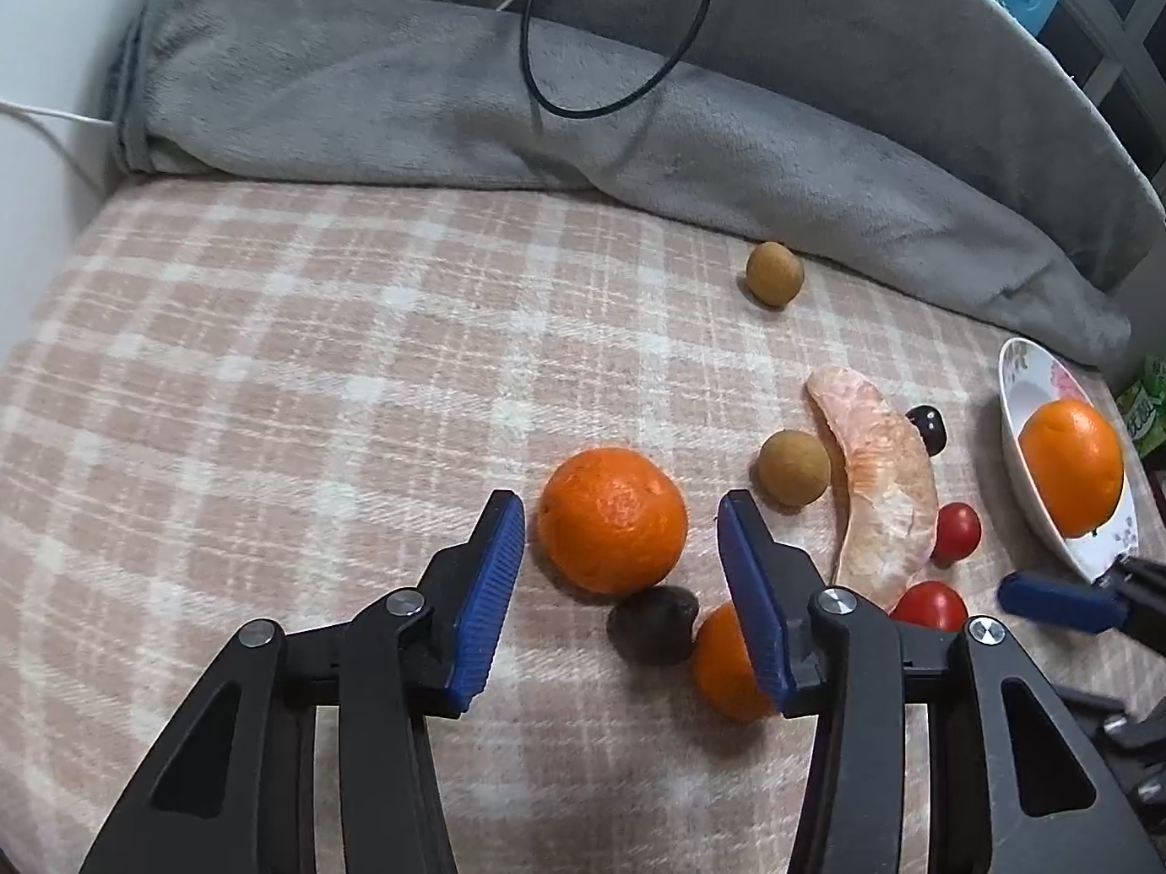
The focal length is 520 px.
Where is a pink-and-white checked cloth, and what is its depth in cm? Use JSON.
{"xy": [263, 396], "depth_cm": 13.3}
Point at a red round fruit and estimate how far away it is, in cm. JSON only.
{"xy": [934, 606], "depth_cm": 13.9}
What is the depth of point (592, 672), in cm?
12.1
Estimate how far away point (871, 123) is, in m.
0.27
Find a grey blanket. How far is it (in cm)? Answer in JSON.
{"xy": [253, 77], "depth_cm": 16.1}
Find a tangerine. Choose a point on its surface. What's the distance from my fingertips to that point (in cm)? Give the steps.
Where the fingertips would meet: at (621, 504), depth ≈ 13.1 cm
Tangerine: at (610, 515), depth ≈ 12.2 cm
Ahead = object depth − fingertip depth = 12.2 − 13.1 = -0.9 cm
Right of the fingertips ≈ -0.3 cm
Down from the fingertips ≈ 0.0 cm
Straight-line distance = √(ahead² + right² + down²) = √((-0.9)² + (-0.3)² + 0.0²) = 0.9 cm
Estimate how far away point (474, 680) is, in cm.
7.2
